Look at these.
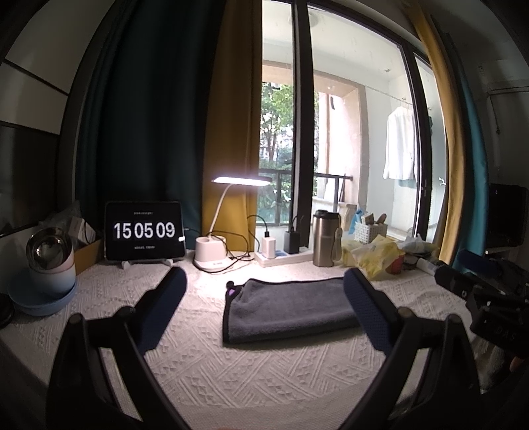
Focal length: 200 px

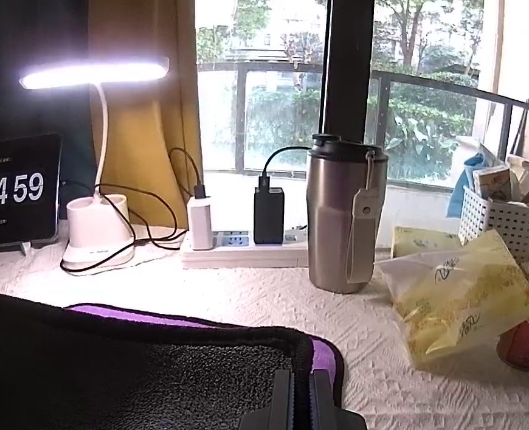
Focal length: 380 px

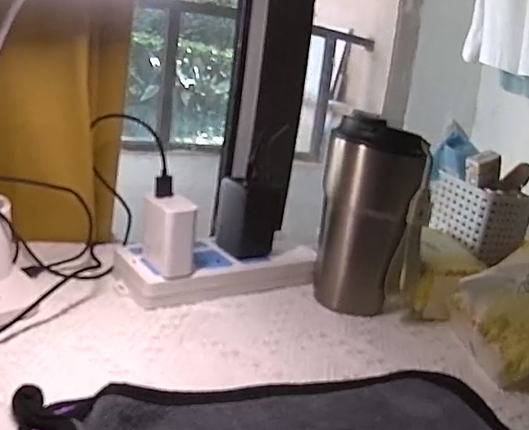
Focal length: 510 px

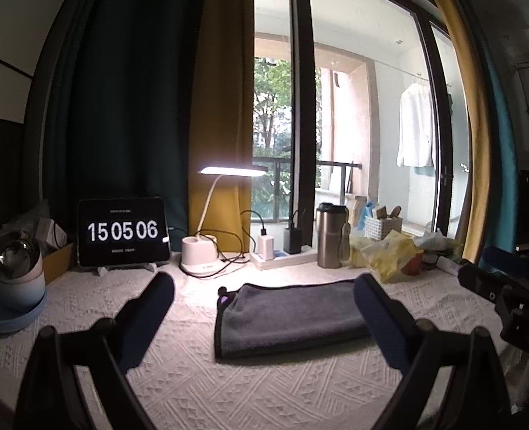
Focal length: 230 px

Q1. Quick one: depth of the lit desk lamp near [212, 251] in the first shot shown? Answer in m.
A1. roughly 0.566 m

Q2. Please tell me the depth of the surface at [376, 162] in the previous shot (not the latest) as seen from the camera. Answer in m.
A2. roughly 0.406 m

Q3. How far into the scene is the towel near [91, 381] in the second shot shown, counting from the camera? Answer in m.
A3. roughly 0.152 m

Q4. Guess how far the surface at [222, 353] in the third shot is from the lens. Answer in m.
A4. roughly 0.353 m

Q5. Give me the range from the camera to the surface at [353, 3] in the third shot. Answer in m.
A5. roughly 2.444 m

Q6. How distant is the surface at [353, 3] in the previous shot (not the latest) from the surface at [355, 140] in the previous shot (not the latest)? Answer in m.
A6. roughly 2.322 m

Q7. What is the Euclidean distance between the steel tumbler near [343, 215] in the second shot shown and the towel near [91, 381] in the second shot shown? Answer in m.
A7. roughly 0.292 m

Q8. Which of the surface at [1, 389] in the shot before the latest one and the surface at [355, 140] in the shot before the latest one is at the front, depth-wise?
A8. the surface at [1, 389] in the shot before the latest one

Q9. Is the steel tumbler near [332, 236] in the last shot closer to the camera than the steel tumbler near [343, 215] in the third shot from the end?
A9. no

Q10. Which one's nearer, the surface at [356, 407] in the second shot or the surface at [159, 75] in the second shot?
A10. the surface at [356, 407] in the second shot

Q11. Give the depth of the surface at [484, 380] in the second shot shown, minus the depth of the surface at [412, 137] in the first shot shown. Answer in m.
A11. -1.195 m

